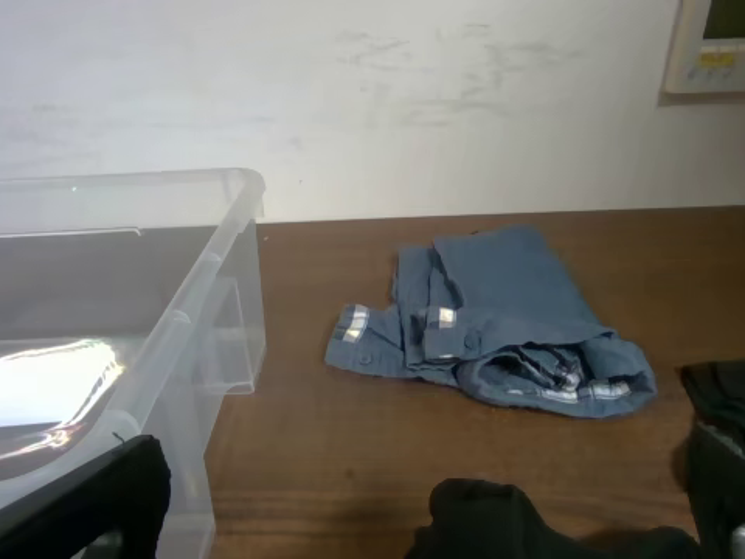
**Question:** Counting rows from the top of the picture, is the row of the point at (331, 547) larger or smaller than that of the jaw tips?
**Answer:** larger

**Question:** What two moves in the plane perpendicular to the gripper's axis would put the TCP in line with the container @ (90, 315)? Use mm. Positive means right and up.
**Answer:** (-255, -124)

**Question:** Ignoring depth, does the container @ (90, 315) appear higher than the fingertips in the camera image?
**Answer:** yes

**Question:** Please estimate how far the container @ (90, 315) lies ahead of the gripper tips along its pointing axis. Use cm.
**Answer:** 27.9

